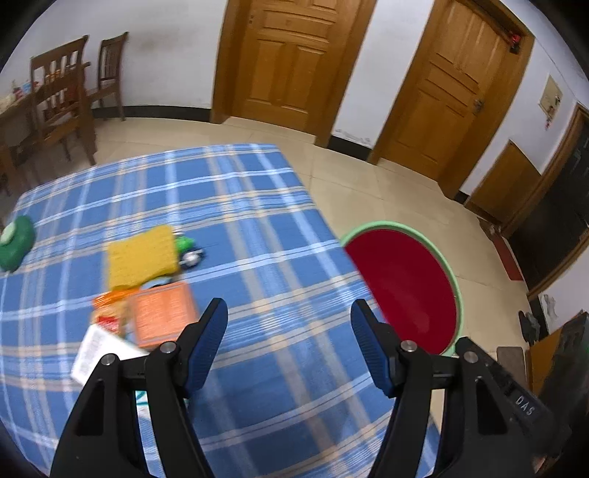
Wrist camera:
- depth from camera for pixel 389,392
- 0.2 ft or so.
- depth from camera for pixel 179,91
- 4.6 ft or so.
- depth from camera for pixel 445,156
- 5.6 ft or so.
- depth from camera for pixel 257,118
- 5.7 ft or so.
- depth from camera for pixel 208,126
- 5.1 ft or so.
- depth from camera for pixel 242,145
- 1.2 ft or so.
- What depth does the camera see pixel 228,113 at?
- 5.5 ft from the camera.
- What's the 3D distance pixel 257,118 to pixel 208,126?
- Estimated: 1.4 ft.
